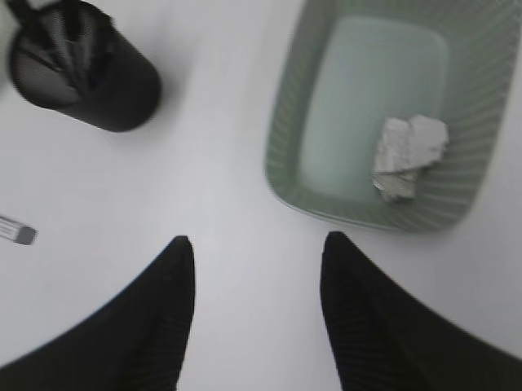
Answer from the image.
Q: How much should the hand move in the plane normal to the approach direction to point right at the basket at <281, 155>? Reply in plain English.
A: To line the gripper up with the basket at <281, 155> in its own frame, it should move 0.024 m to the right and 0.049 m down.
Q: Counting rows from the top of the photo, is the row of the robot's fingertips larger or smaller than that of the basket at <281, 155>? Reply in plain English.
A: The row number is larger for the robot's fingertips.
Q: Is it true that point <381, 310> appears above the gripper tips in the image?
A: No.
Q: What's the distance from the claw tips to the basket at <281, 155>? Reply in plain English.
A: Looks like 0.226 m.
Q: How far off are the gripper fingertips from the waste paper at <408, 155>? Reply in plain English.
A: Looks like 0.225 m.
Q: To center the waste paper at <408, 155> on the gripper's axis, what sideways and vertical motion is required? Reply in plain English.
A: You'd move 0.119 m to the right and 0.038 m down.
